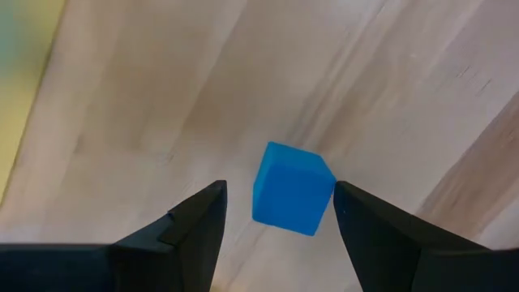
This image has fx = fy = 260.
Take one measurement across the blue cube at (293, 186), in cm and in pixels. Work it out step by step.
Real size ~ 3.7 cm
Edge pixels: (281, 228), (304, 151)
Size in pixels = sqrt((304 - 281)**2 + (228 - 151)**2) = 80 px
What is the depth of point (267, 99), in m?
0.126
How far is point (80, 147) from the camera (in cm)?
13.3
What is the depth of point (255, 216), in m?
0.112
